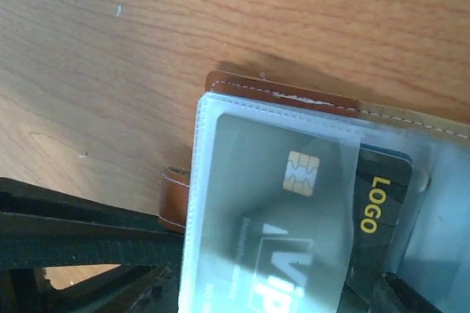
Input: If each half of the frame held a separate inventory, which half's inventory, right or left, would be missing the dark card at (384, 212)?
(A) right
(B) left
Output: B
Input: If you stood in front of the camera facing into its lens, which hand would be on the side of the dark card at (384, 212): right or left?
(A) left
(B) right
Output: A
